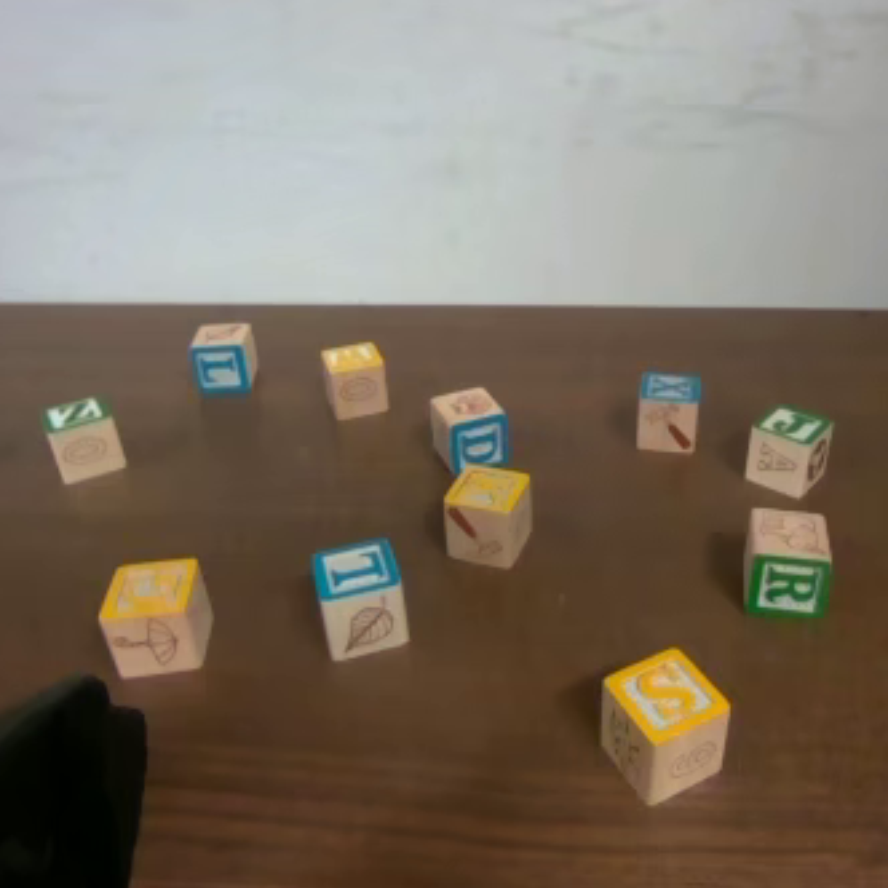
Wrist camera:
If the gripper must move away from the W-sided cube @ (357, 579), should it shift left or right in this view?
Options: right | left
right
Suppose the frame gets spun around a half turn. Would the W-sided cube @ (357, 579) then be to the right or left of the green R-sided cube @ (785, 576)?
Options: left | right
right
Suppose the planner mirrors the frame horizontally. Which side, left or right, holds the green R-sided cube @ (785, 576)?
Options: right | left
left
